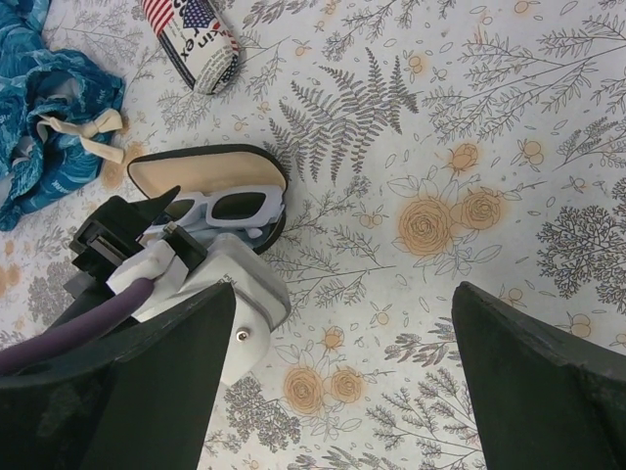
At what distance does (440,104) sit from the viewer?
0.995 ft

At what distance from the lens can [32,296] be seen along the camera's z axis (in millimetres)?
572

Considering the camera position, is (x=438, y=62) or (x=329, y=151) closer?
(x=438, y=62)

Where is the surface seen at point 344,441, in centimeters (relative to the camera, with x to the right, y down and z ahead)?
(2.6, 16.6, 33.6)

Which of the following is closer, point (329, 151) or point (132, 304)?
point (132, 304)

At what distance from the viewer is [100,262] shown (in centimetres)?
20.3

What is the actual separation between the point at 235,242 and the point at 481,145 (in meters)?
0.196

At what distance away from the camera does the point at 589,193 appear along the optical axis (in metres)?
0.253

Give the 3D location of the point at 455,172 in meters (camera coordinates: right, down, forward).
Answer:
(0.102, -0.044, 0.296)

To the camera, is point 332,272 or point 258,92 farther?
point 258,92

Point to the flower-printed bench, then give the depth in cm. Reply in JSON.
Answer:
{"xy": [551, 176], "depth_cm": 26.4}

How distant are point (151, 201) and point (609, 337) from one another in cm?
29.6

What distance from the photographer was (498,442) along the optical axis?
0.102 metres

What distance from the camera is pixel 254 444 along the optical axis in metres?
0.382

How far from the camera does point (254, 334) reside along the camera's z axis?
0.172m

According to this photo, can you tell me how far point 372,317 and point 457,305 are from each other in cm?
19.1

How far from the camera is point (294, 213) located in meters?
0.366

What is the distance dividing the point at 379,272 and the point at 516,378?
235mm
